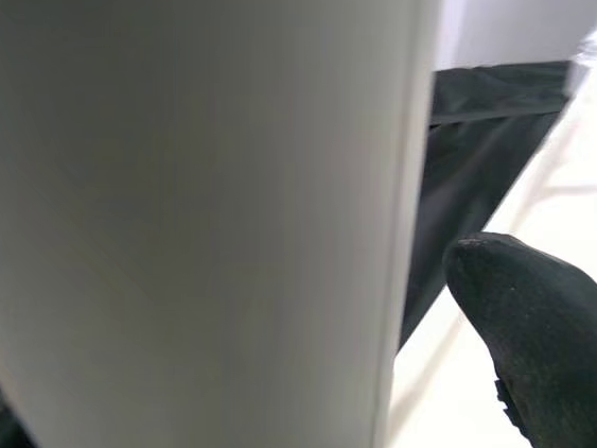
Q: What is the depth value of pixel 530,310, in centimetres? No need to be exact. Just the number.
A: 7
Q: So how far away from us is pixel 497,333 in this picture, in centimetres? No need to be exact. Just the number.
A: 8
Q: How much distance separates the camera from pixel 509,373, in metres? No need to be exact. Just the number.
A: 0.08
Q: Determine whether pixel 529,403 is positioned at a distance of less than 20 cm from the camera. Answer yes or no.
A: Yes.
